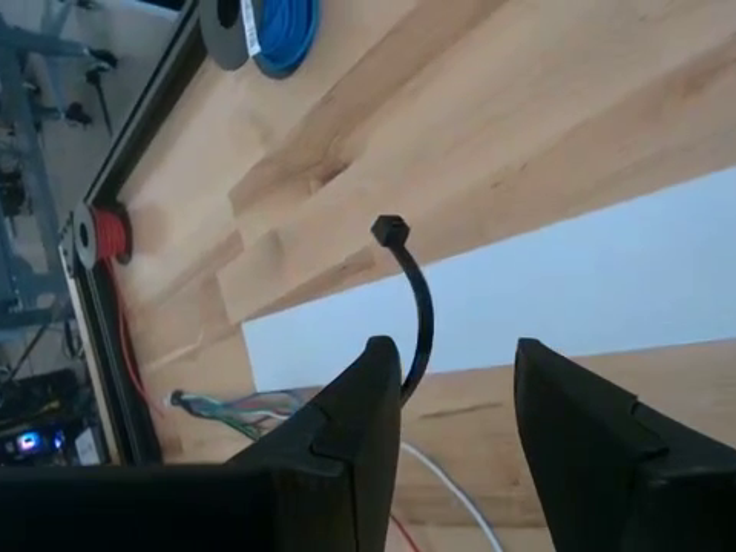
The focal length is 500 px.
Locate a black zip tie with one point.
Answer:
(425, 313)

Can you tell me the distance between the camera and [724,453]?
0.189 ft

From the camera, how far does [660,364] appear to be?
0.542ft

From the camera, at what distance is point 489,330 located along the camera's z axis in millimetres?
217

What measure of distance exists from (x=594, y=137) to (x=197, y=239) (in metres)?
0.329

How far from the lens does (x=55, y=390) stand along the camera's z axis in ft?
11.765

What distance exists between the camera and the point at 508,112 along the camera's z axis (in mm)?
197

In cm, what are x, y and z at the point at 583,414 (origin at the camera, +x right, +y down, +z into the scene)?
(3.1, 2.0, 6.9)

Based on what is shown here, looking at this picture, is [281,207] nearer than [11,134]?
Yes

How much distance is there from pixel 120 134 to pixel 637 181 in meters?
0.455

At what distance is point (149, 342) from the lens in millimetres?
527

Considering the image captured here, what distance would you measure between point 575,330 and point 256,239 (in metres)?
0.230

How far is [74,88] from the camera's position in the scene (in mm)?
3160

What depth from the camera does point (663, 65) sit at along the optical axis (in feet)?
0.505

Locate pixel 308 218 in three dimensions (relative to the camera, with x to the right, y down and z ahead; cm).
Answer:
(-3.5, -3.4, 30.4)

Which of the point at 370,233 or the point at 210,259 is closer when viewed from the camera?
the point at 370,233

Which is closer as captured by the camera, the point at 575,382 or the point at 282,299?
the point at 575,382

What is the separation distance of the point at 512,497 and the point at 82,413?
13.054 ft
